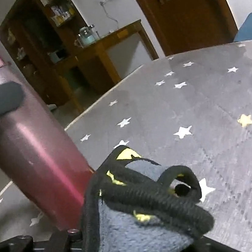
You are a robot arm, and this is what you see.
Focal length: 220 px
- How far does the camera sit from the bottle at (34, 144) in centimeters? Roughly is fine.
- Roughly 15 cm from the viewpoint.
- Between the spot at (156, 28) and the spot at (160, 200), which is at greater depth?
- The spot at (156, 28) is further.
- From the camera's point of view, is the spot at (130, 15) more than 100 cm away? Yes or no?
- yes
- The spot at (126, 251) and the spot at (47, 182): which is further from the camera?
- The spot at (47, 182).
